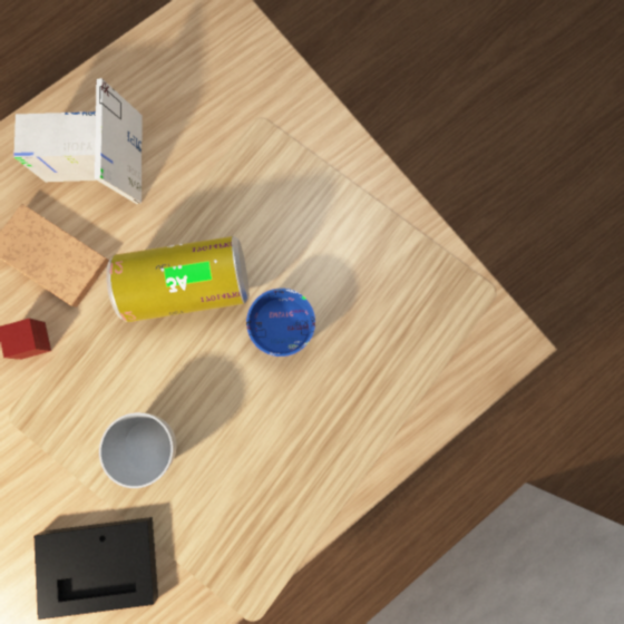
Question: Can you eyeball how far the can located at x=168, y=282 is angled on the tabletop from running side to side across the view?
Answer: 9 deg

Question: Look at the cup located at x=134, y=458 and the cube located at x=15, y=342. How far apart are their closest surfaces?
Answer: 108 mm

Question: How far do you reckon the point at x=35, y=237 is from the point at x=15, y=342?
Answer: 109 mm

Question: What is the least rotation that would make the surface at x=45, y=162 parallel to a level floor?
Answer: 89 deg

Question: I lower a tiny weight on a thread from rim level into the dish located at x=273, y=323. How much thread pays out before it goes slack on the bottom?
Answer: 23 mm

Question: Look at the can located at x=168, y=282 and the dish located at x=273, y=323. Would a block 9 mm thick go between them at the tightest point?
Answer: no

